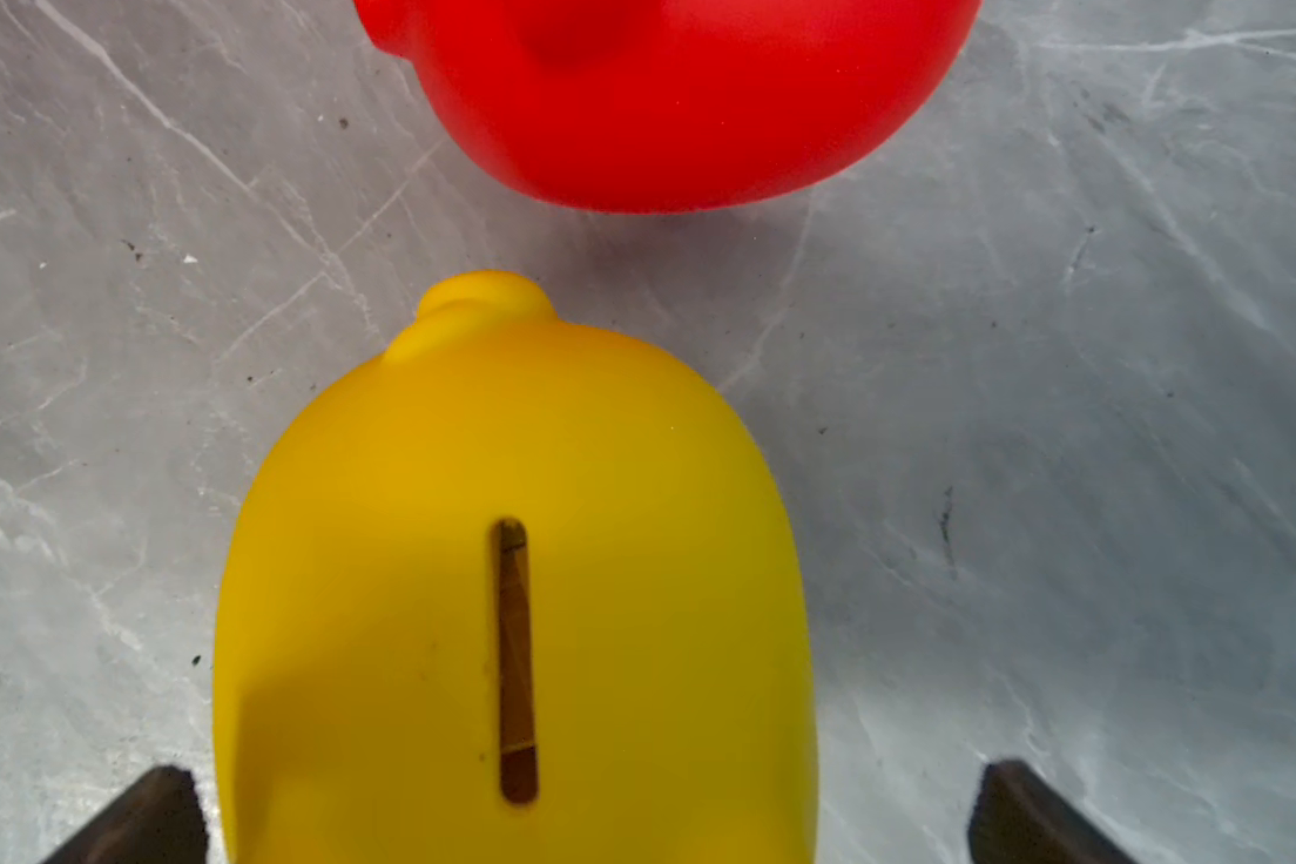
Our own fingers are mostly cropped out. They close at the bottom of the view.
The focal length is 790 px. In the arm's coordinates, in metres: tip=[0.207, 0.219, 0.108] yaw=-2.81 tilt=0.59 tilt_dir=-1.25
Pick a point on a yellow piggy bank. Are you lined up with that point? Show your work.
Yellow piggy bank: pixel (511, 602)
Going straight down, the gripper lands at: (595, 812)
Error right in the image ≈ -0.011 m
Error up in the image ≈ 0.024 m
Image right, in the arm's axes = (cos(yaw), sin(yaw)) = (cos(-2.81), sin(-2.81)) = (-0.946, -0.326)
Image up, in the arm's axes = (-sin(yaw), cos(yaw)) = (0.326, -0.946)
Move = error right × image right + error up × image up = -0.011 × (-0.946, -0.326) + 0.024 × (0.326, -0.946) = (0.018, -0.019) m
Goal = tip + move = (0.207, 0.219) + (0.018, -0.019) = (0.225, 0.200) m
Distance to move = √(0.018² + (-0.019)²) = 0.026 m
Lined up (within 0.02 m)? 0.026 ≥ 0.02, so no
